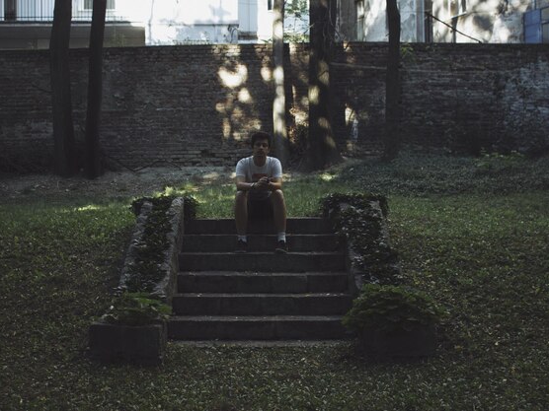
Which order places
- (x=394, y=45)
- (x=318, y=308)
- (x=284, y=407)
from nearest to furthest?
(x=284, y=407) → (x=318, y=308) → (x=394, y=45)

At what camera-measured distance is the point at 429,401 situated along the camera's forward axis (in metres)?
6.15

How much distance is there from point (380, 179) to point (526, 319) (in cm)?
848

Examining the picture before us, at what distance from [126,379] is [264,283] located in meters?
2.38

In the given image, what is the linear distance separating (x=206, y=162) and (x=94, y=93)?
320cm

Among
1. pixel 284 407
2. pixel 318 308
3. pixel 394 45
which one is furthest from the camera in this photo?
pixel 394 45

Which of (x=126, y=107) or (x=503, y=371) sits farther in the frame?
(x=126, y=107)

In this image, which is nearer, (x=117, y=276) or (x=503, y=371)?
(x=503, y=371)

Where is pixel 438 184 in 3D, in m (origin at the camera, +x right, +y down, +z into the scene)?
(3.07, -0.39, 15.46)

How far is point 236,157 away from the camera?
63.7 feet

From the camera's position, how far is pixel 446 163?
1739 cm

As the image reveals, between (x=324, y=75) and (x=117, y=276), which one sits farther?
(x=324, y=75)

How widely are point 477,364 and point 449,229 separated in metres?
3.64

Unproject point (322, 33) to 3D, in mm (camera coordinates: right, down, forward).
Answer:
(1059, -3823, 18286)

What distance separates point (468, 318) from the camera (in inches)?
305

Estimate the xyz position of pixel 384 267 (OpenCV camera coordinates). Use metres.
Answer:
(1.10, 0.62, 8.30)

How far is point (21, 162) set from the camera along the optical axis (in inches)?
742

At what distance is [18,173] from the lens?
1866 cm

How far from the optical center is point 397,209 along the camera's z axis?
12.3 meters

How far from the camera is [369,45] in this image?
19.6 metres

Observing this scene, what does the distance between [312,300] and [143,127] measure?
11927 mm

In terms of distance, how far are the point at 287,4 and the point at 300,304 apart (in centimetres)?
2499

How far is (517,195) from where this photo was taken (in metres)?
14.4
